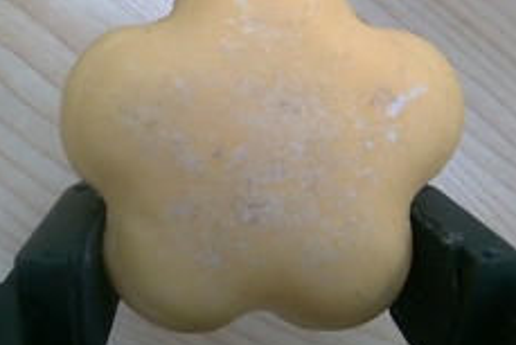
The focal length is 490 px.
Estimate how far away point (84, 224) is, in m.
0.076
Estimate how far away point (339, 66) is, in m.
0.070
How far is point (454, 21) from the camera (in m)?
0.146
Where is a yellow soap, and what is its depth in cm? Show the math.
Pixel: (262, 113)
Endpoints: (102, 37), (406, 274)
Apparent span = √((406 − 102)² + (274 − 37)²) = 385 px
Physical span ≈ 5.9 cm
Distance = focal length × physical span ÷ apparent span = 490 × 5.9 ÷ 385 = 7.5 cm
